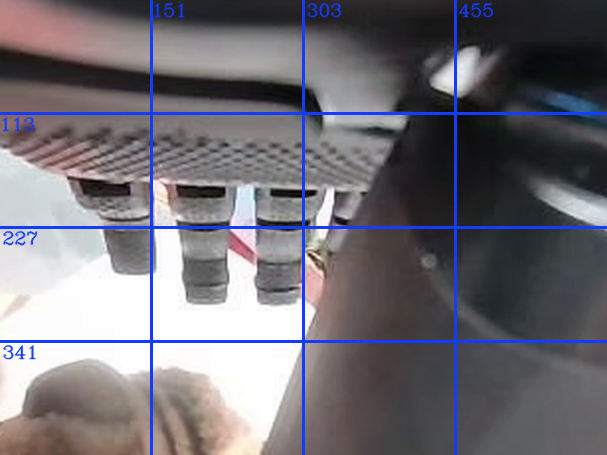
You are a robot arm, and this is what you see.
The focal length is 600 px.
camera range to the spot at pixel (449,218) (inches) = 2.5
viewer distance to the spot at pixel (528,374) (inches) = 2.5
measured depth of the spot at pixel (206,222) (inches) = 5.8
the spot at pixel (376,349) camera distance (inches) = 2.8
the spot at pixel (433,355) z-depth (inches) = 2.6
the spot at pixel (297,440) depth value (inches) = 3.1
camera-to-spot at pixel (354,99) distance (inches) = 2.7
